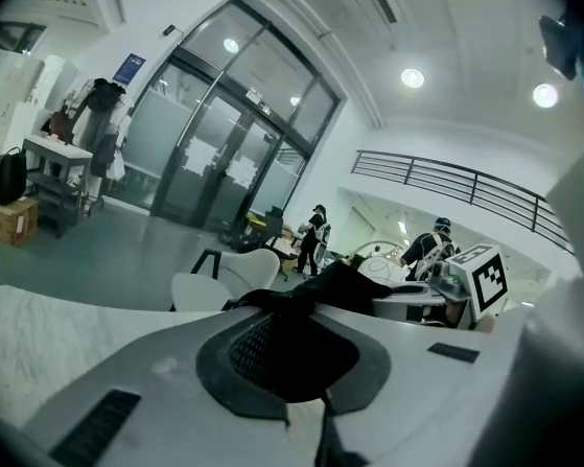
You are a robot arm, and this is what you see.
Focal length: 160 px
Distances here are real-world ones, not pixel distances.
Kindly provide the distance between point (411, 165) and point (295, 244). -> 3.29 m or so.
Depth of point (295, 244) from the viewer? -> Around 2.97 m.
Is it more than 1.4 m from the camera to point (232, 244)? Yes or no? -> yes
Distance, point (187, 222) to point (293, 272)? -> Around 2.24 m.
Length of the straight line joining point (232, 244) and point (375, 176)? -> roughly 3.77 m
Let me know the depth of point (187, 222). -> Approximately 2.55 m.
